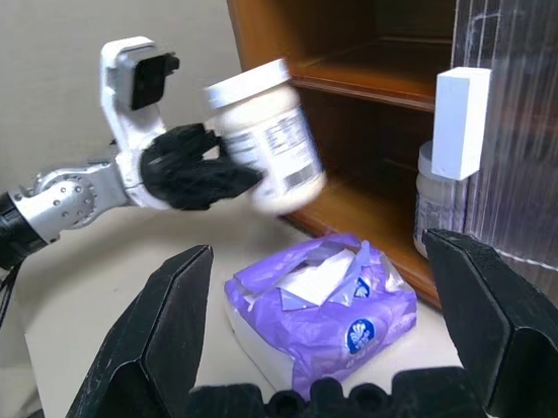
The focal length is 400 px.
camera-to-surface at x=366, y=379 distance: 25.3 centimetres
the surface at x=111, y=102 depth: 28.2 centimetres
shallower of the surface at x=164, y=338 and the surface at x=316, y=167: the surface at x=164, y=338
the surface at x=316, y=167–the surface at x=329, y=321 distance: 11.8 centimetres
